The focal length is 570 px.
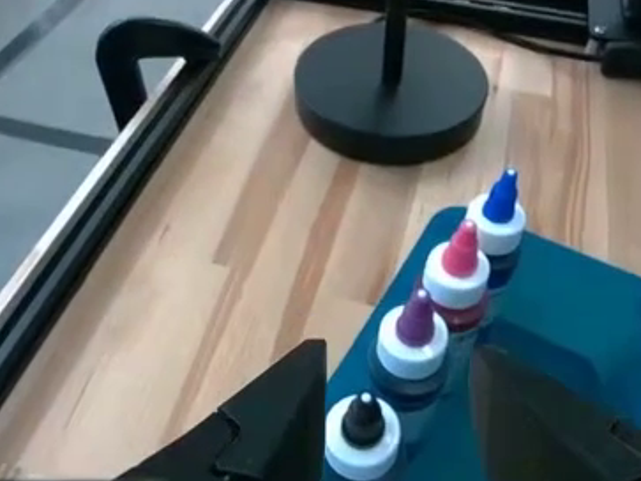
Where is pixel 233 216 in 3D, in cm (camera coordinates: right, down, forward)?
(-5.8, -1.6, 39.4)

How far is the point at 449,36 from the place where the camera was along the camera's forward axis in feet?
1.76

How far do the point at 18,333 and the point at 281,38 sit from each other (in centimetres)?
34.4

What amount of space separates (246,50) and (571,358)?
1.228 ft

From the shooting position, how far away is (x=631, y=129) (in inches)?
17.71

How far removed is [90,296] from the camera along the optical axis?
1.155 feet

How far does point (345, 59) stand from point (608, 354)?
0.974ft

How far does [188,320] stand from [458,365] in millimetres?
158

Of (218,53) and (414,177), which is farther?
(218,53)

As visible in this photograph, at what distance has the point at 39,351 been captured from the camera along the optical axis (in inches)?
12.92

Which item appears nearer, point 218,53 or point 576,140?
point 576,140

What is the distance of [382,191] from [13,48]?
7.063 feet

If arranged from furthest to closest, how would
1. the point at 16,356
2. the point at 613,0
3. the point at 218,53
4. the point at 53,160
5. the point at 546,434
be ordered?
the point at 53,160 > the point at 613,0 > the point at 218,53 > the point at 16,356 > the point at 546,434

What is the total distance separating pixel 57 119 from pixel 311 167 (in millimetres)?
1681

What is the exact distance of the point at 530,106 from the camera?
46.9 centimetres

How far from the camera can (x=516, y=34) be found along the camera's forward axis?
53.9 centimetres

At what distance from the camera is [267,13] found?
22.02 inches

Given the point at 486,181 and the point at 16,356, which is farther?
the point at 486,181

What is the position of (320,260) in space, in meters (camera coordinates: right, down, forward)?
(0.001, 0.013, 0.368)

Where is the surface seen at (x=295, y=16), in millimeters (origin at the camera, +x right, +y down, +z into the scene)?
(-22, -211, 555)

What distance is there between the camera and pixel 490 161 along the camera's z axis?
1.400 ft

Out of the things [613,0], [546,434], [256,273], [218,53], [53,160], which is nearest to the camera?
[546,434]

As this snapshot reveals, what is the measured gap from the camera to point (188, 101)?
456 mm
